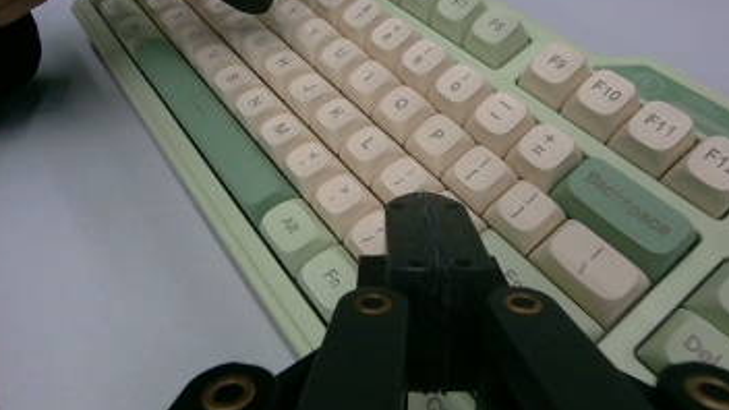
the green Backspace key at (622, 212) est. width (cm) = 2
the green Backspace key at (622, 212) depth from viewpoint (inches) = 5
